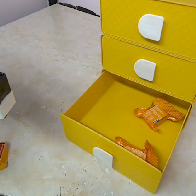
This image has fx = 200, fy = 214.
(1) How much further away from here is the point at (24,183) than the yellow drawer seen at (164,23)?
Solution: Close to 0.048 m.
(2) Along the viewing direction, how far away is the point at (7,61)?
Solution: Roughly 0.578 m from the viewpoint.
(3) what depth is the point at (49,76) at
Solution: Its depth is about 0.523 m.
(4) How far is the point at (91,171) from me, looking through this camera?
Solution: I'd say 0.345 m.
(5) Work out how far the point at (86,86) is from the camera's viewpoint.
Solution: I'd say 0.495 m.
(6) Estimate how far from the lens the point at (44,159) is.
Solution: That's 0.362 m.
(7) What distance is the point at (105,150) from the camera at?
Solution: 0.324 m, roughly.
